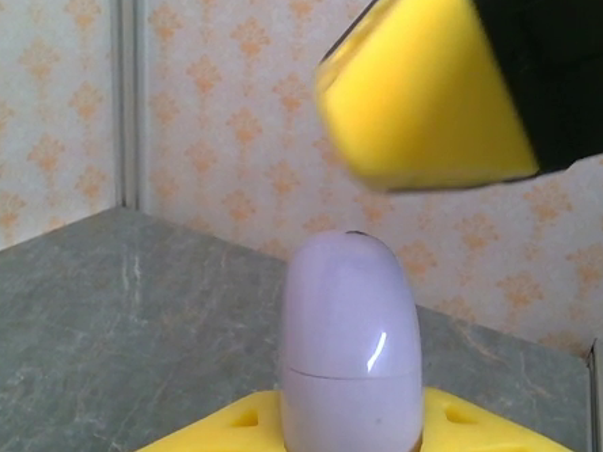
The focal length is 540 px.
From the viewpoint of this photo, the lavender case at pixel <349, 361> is 6.8 cm away.
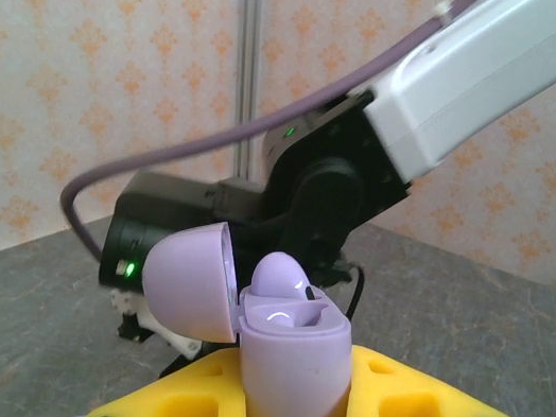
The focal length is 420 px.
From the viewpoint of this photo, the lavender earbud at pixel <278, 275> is 9.0 cm away.
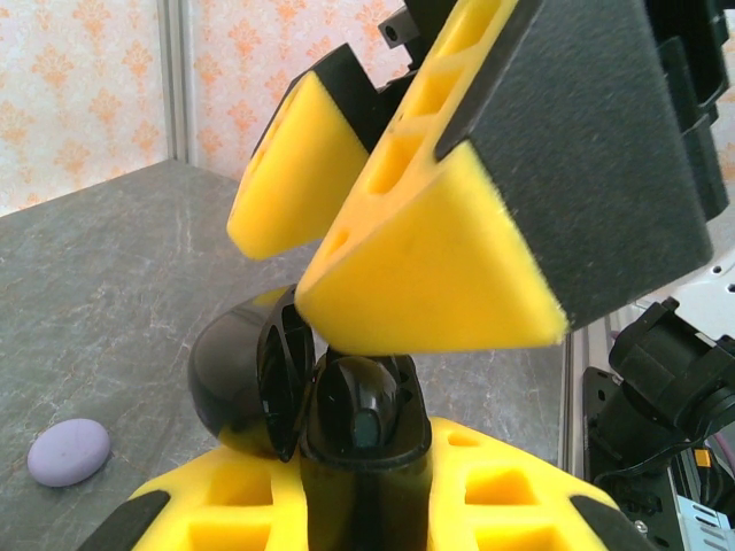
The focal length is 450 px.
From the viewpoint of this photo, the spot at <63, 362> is 39.9 cm away.
